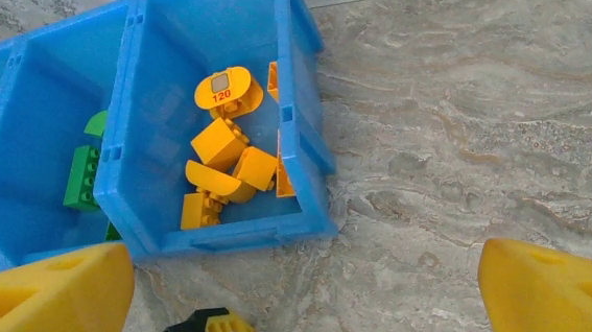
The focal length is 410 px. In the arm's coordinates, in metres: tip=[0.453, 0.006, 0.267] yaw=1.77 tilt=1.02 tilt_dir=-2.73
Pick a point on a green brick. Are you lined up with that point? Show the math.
Green brick: pixel (78, 197)
Spot straight below the gripper: (418, 320)
Offset right in the picture ≈ -0.317 m
Offset up in the picture ≈ 0.118 m
Picture right, in the arm's axes = (cos(yaw), sin(yaw)) = (cos(1.77), sin(1.77)) = (-0.198, 0.980)
Picture up, in the arm's axes = (-sin(yaw), cos(yaw)) = (-0.980, -0.198)
Move = offset right × picture right + offset up × picture up = -0.317 × (-0.198, 0.980) + 0.118 × (-0.980, -0.198) = (-0.053, -0.334) m
Target = tip + move = (0.453, 0.006) + (-0.053, -0.334) = (0.400, -0.328) m
Distance to move = √((-0.053)² + (-0.334)²) = 0.338 m
Lined up (within 0.02 m)? 0.338 ≥ 0.02, so no
